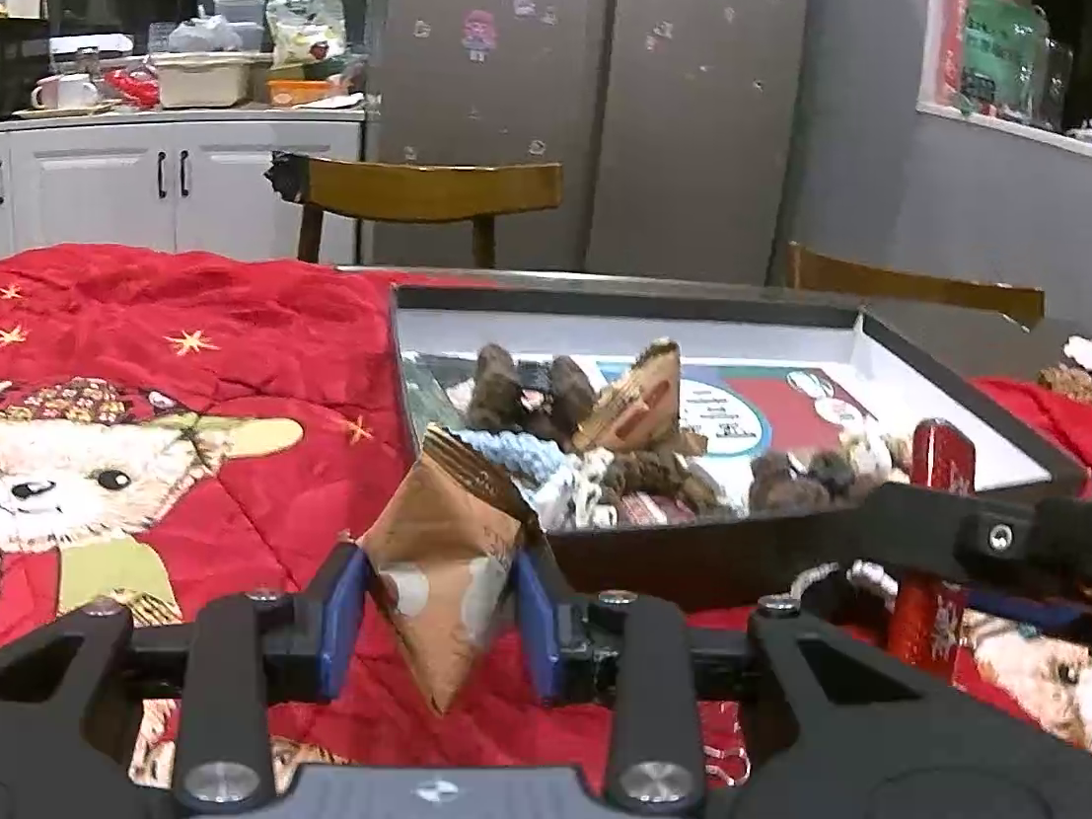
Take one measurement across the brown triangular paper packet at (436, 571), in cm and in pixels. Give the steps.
Real size: about 3.9 cm
Edges: (397, 636), (499, 470)
Apparent size = sqrt((499 - 397)^2 + (636 - 470)^2) = 195 px
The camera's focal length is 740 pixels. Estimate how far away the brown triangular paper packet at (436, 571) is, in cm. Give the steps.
Distance = focal length * real size / apparent size = 740 * 3.9 / 195 = 14.8 cm
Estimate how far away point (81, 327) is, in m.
0.419
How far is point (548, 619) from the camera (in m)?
0.109
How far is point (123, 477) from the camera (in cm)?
28.9
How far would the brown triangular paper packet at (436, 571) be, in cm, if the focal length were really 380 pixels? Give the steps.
Distance = focal length * real size / apparent size = 380 * 3.9 / 195 = 7.6 cm
